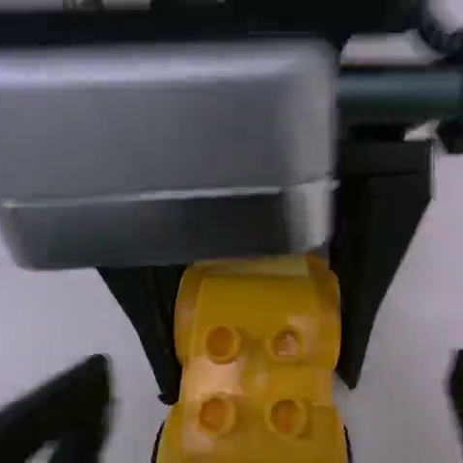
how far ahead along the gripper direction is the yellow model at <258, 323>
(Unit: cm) around 1.5 cm
